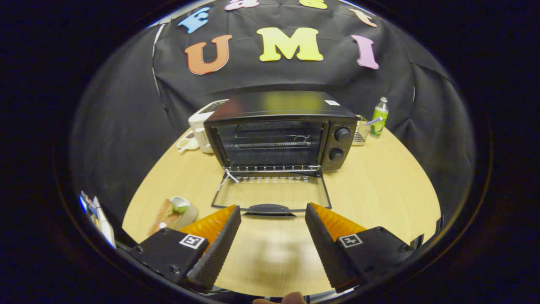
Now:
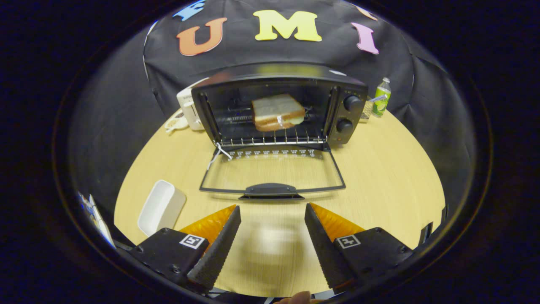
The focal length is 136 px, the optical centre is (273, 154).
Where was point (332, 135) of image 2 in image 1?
[325, 163]
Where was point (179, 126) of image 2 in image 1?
[190, 146]
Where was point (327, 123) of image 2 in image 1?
[320, 153]
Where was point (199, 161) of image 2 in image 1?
[210, 181]
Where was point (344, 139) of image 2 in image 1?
[337, 165]
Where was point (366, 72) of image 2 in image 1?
[366, 90]
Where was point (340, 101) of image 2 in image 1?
[331, 134]
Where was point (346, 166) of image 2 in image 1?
[337, 189]
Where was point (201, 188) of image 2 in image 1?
[212, 205]
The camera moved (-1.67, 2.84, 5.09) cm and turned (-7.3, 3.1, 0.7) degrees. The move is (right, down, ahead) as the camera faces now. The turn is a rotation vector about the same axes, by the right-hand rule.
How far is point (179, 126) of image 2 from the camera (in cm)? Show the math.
Match in image 1: (190, 146)
Lens distortion: too large to triangulate
Estimated depth ≈ 40.9 cm
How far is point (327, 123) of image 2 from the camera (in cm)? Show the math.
Match in image 1: (320, 153)
Lens distortion: too large to triangulate
Estimated depth ≈ 24.9 cm
